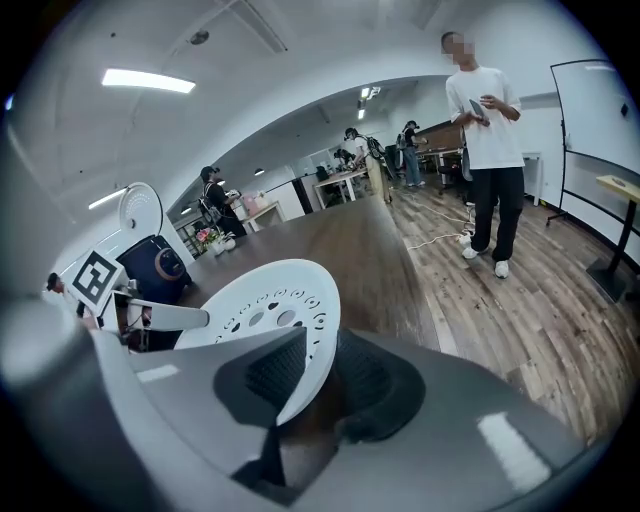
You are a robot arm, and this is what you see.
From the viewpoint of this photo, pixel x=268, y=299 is 0.18 meters away.
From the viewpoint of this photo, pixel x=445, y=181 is 2.49 meters away.
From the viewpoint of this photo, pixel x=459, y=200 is 1.81 meters away.
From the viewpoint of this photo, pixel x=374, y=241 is 0.28 meters away.
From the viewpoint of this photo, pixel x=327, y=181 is 2.97 meters away.
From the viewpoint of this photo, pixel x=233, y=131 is 2.21 meters away.
